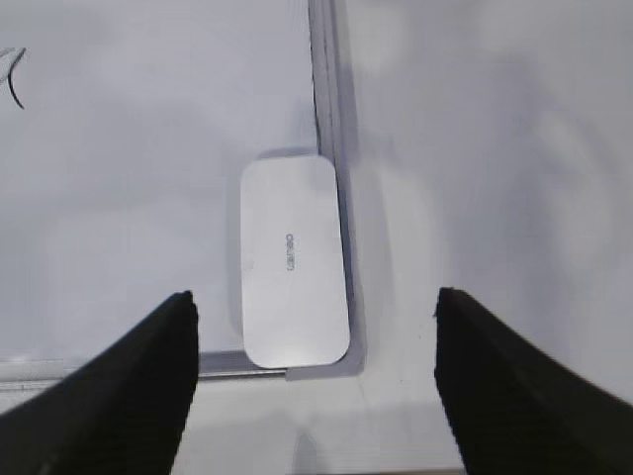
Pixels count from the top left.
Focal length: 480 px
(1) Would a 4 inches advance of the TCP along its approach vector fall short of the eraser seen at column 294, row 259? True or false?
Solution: True.
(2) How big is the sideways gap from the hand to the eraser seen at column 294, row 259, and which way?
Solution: It's 0.4 inches left.
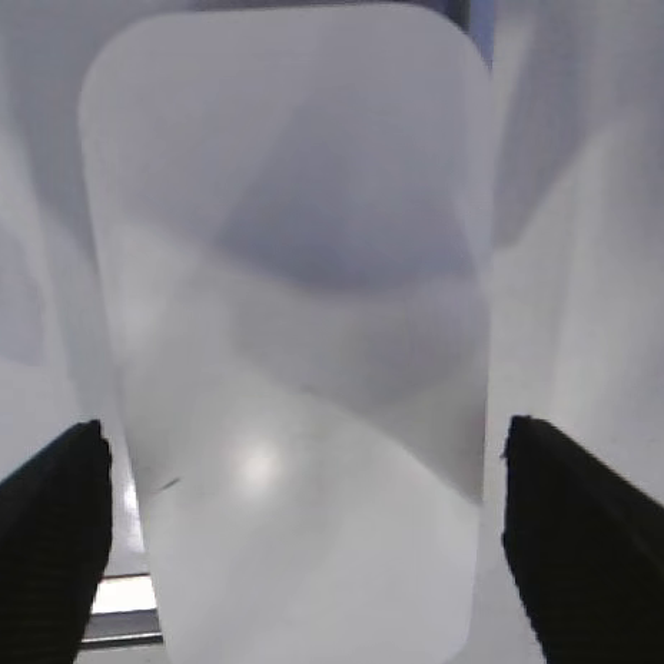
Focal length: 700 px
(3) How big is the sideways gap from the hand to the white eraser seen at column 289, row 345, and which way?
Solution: It's 0.1 inches left.
